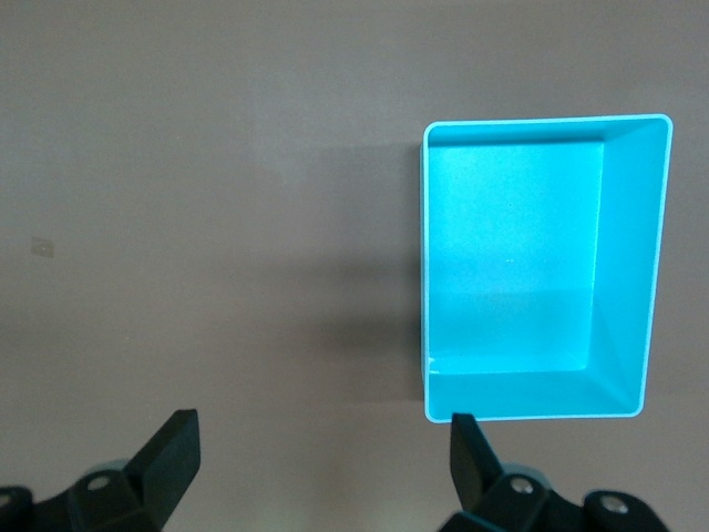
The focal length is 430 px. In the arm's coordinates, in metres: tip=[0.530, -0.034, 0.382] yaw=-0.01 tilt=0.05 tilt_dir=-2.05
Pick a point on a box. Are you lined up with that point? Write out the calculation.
Box: pixel (543, 211)
Where the gripper would land: (352, 265)
Error right in the picture ≈ 0.234 m
Error up in the picture ≈ 0.065 m
Picture right, in the arm's axes = (cos(yaw), sin(yaw)) = (cos(-0.01), sin(-0.01)) = (1.000, -0.010)
Picture up, in the arm's axes = (-sin(yaw), cos(yaw)) = (0.010, 1.000)
Move = error right * picture right + error up * picture up = 0.234 * (1.000, -0.010) + 0.065 * (0.010, 1.000) = (0.235, 0.063) m
New position = tip + move = (0.530, -0.034) + (0.235, 0.063) = (0.765, 0.029) m
Distance to move = sqrt(0.235^2 + 0.063^2) = 0.243 m
Lined up (within 0.02 m)? 0.243 >= 0.02, so no
